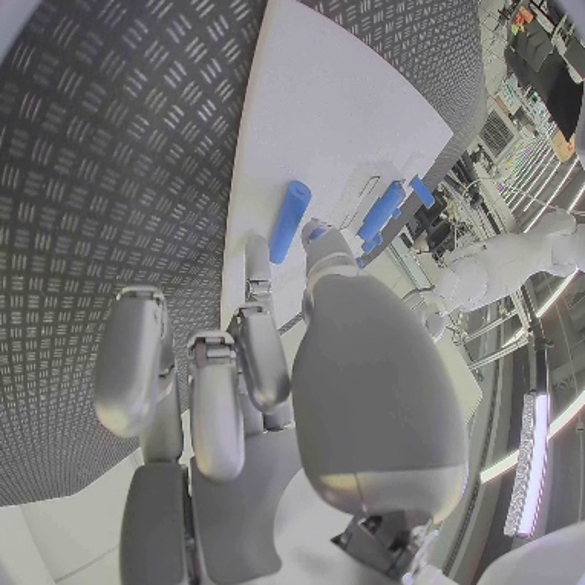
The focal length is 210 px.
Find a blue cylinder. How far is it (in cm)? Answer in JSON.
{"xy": [296, 199], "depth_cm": 10.8}
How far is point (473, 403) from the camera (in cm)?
109.4
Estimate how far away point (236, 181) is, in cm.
8.7
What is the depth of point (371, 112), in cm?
10.8
